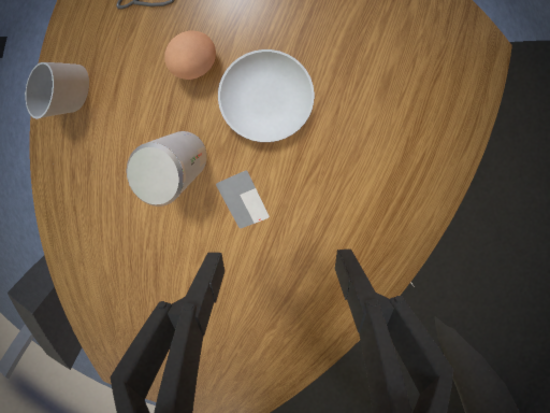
Nearer to camera: the bowl at <265, 96>, or the ball at <190, 55>?
1: the bowl
2: the ball
=> 2
The can at <165, 167> — depth?
1: 0.22 meters
2: 0.11 meters
3: 0.32 meters
4: 0.15 meters
=> 1
Estimate how far from the lens the card at <243, 199> is.
1: 0.23 meters
2: 0.36 meters
3: 0.55 meters
=> 2
From the camera's point of view, which is nearer: the mug at <63, 91> or the surface at <424, 211>?
1: the surface at <424, 211>
2: the mug at <63, 91>
=> 2
